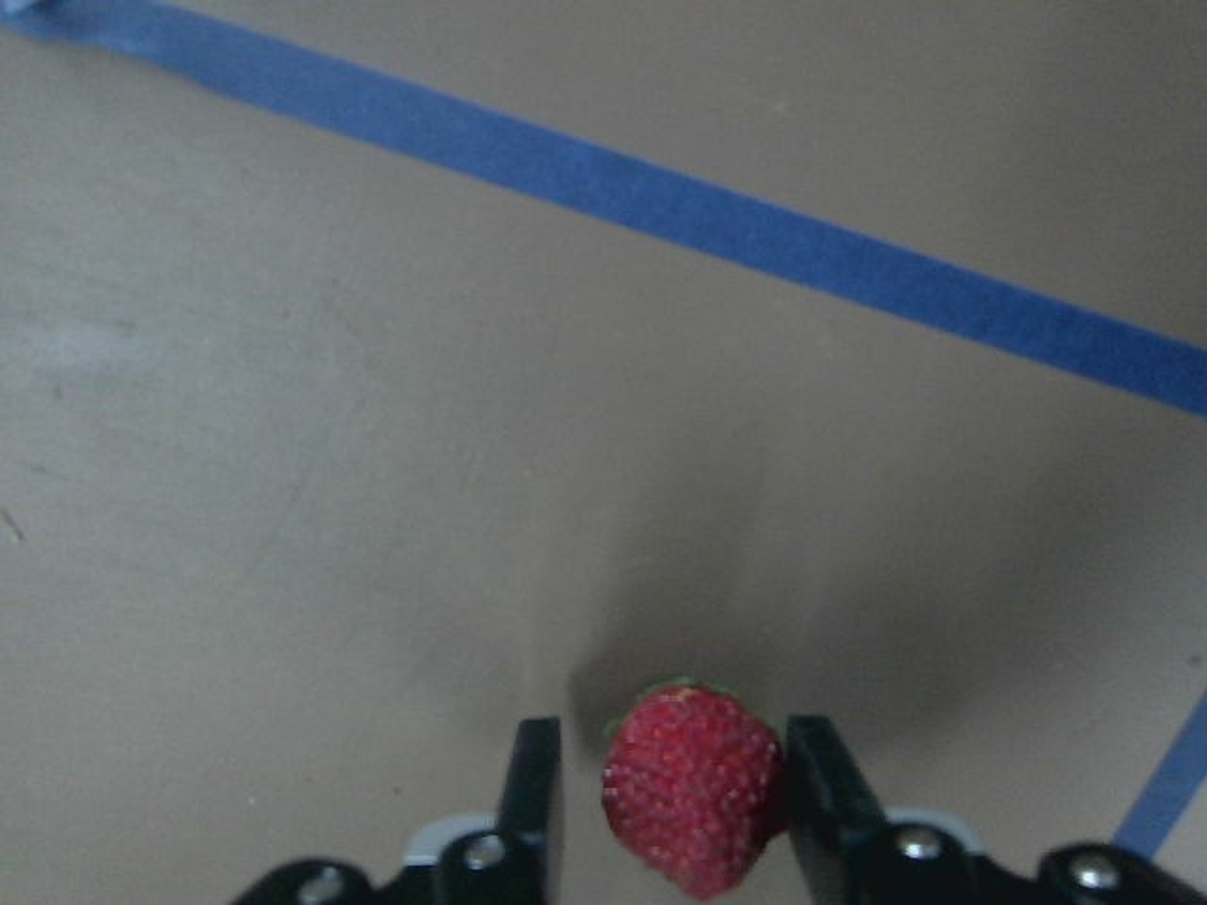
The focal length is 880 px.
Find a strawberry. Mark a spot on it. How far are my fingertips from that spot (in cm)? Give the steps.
Where the fingertips would meet: at (672, 770), depth ~ 16.0 cm
Strawberry: at (693, 772), depth ~ 13.4 cm
Ahead = object depth - fingertip depth = 13.4 - 16.0 = -2.6 cm
Right of the fingertips ~ 0.1 cm
Down from the fingertips ~ -0.9 cm
Straight-line distance = sqrt(ahead**2 + right**2 + down**2) = sqrt((-2.6)**2 + 0.1**2 + (-0.9)**2) = 2.8 cm
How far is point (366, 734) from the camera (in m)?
0.163
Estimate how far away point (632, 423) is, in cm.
14.4
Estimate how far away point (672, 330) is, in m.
0.139
